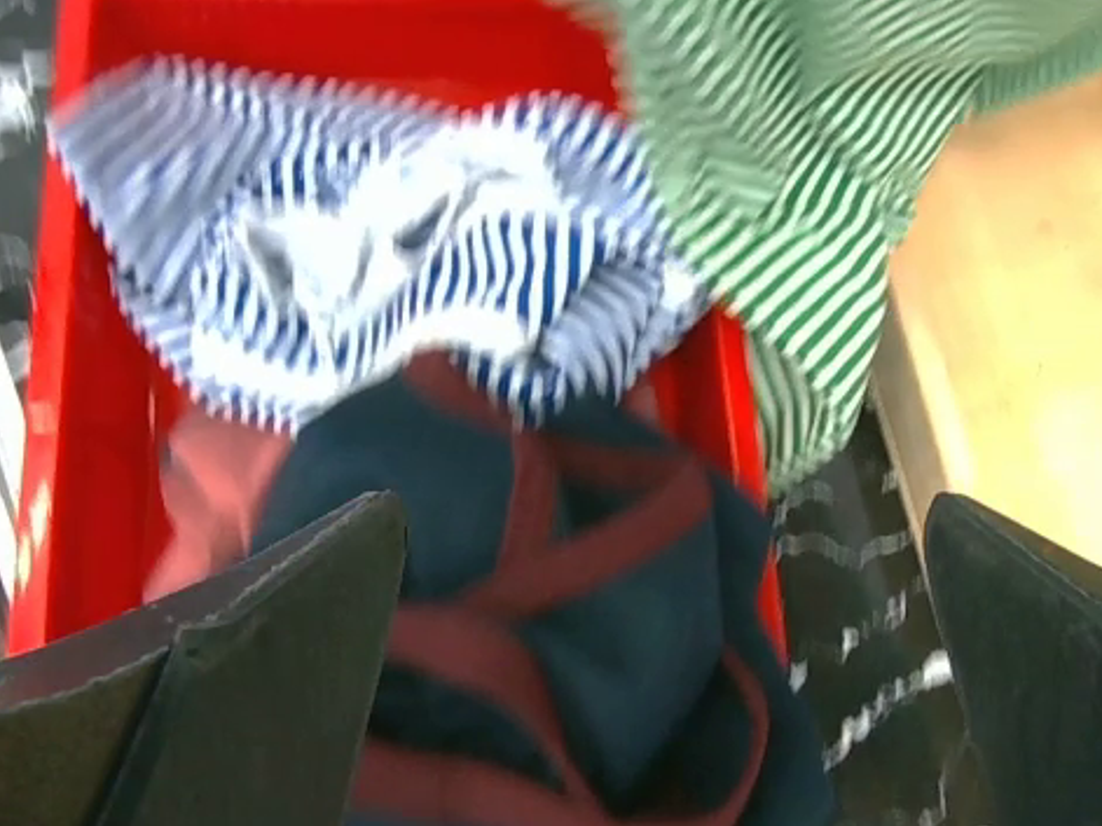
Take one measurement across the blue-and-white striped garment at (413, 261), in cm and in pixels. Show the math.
Actual span ≈ 25.7 cm
Endpoints: (101, 232), (702, 289)
Span in the image = √((702 - 101)² + (289 - 232)²) = 604 px
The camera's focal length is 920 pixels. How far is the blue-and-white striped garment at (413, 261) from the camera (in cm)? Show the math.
Distance = focal length · actual span / span in the image = 920 · 25.7 / 604 = 39.1 cm
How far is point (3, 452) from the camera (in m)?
0.42
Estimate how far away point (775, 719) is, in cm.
32.1
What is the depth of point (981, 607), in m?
0.12
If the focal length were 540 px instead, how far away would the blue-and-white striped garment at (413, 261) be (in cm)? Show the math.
Distance = focal length · actual span / span in the image = 540 · 25.7 / 604 = 23.0 cm
